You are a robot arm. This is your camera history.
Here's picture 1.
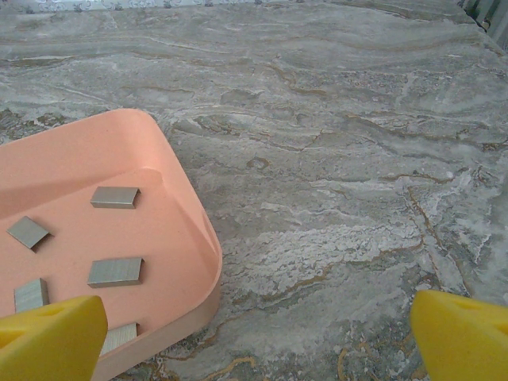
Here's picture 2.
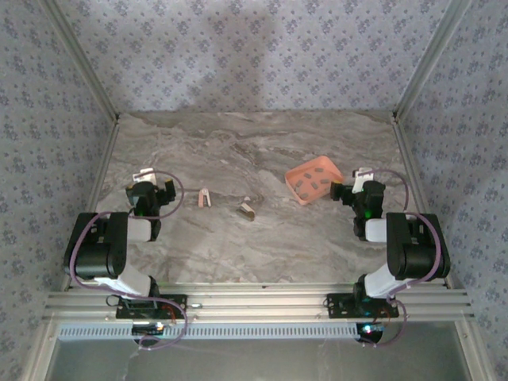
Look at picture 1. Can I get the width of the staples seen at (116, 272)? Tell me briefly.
Roughly 1.4 centimetres.
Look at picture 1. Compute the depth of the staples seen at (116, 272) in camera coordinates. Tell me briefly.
The camera is 15.7 centimetres from the staples seen at (116, 272).
